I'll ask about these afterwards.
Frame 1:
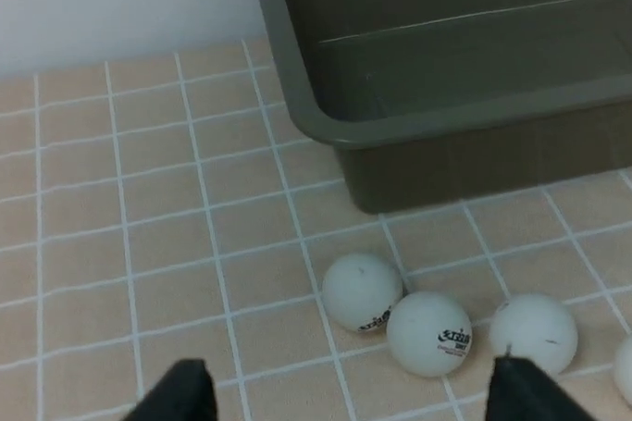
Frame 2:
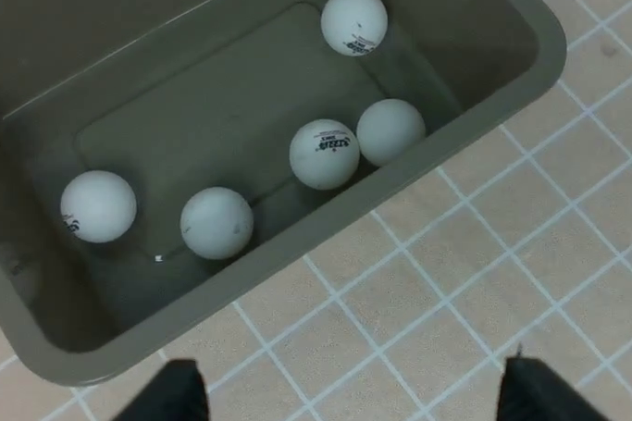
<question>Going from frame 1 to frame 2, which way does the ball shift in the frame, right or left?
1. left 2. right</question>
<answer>1</answer>
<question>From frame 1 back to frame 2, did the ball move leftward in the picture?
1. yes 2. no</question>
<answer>1</answer>
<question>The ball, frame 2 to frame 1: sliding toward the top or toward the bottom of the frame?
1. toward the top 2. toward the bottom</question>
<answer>2</answer>
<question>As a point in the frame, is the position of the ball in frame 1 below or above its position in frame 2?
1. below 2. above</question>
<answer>1</answer>
